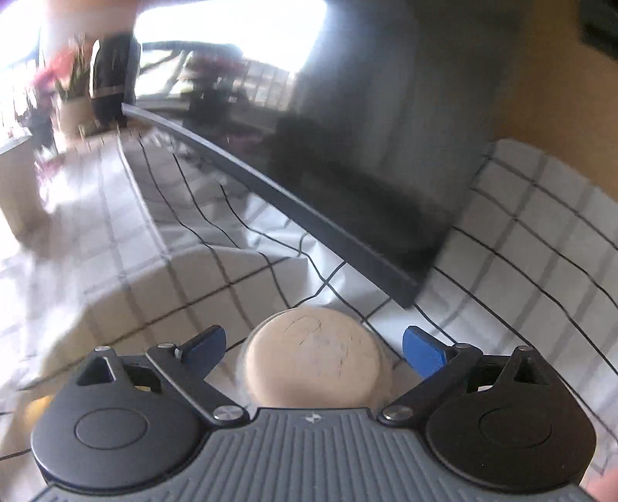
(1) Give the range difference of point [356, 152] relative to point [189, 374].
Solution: 87 millimetres.
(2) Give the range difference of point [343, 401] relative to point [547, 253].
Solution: -39 millimetres.
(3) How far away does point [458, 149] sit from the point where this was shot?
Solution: 144 millimetres.
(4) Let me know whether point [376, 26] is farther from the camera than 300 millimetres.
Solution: No.
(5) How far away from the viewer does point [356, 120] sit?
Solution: 160 millimetres.
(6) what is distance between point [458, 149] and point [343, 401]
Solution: 148 millimetres.
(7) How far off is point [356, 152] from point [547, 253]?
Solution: 137 millimetres.
